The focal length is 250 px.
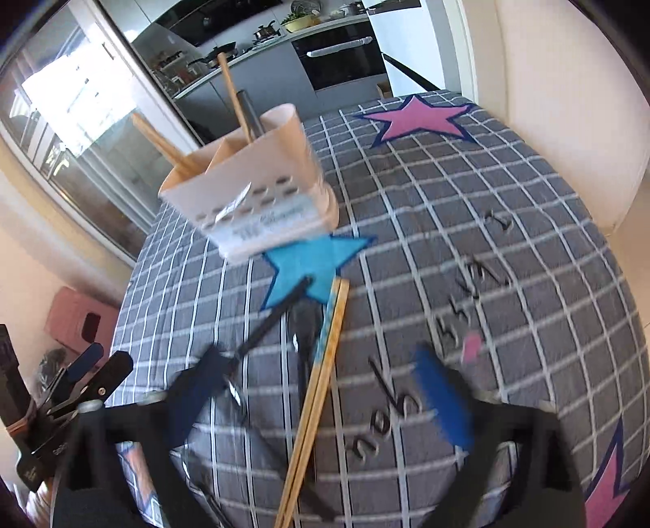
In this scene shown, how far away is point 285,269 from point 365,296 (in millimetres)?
94

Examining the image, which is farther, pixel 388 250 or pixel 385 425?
pixel 388 250

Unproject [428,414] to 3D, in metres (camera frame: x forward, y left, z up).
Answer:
(0.147, -0.079, -0.098)

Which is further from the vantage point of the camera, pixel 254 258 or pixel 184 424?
pixel 254 258

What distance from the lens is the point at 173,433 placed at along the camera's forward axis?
2.40 inches

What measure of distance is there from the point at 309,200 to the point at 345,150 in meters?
0.17

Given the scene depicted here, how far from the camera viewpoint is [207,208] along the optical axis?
0.737 feet

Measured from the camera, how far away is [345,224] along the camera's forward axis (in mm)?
267

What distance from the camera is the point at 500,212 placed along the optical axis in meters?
0.20

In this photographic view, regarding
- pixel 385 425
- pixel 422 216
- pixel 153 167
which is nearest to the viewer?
pixel 385 425

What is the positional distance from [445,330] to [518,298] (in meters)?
0.07

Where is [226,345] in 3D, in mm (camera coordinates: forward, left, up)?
(242, 96, -70)

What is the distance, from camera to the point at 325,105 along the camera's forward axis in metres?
1.57

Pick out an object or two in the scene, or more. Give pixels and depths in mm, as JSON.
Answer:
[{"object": "holder", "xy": [260, 199], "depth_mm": 224}, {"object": "loose chopsticks", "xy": [321, 378], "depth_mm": 183}]

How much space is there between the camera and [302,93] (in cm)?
147.2

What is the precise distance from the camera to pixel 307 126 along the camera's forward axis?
0.45m

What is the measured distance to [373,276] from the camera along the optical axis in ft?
0.73

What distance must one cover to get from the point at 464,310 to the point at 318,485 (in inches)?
7.06
